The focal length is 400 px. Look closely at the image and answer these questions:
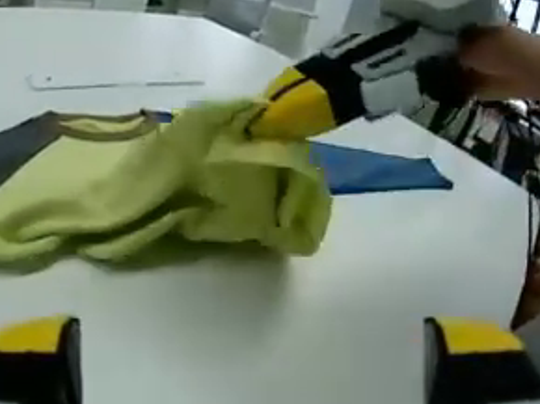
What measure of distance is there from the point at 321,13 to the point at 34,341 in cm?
490.0

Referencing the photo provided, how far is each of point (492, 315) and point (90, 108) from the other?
1.680 ft

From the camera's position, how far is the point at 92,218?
26.1 centimetres

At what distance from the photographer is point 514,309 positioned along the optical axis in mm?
356

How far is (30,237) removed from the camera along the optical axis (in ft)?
0.766

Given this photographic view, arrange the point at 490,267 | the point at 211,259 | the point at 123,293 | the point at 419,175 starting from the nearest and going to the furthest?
1. the point at 123,293
2. the point at 211,259
3. the point at 490,267
4. the point at 419,175

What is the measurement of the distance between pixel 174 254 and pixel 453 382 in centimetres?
23.9

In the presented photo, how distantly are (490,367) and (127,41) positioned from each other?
0.844 metres

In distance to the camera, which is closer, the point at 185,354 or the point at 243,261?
the point at 185,354

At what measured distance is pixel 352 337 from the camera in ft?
0.896

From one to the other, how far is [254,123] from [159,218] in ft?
0.319

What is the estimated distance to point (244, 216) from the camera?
27.5 cm

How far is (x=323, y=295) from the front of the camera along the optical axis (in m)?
0.304

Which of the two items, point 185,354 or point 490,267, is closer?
point 185,354

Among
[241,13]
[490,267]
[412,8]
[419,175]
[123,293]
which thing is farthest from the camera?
[241,13]

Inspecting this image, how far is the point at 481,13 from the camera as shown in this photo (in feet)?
0.650

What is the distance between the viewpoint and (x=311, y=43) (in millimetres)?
4544

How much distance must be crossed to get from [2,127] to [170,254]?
24.6 cm

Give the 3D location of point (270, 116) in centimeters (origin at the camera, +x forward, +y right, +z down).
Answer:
(22.8, 0.1, -5.0)

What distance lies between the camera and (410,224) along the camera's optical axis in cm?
44.4

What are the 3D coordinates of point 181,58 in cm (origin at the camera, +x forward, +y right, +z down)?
(73.7, -17.7, -28.6)

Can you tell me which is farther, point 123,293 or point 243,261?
point 243,261

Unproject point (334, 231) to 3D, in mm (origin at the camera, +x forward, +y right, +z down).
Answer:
(383, 63, 30)
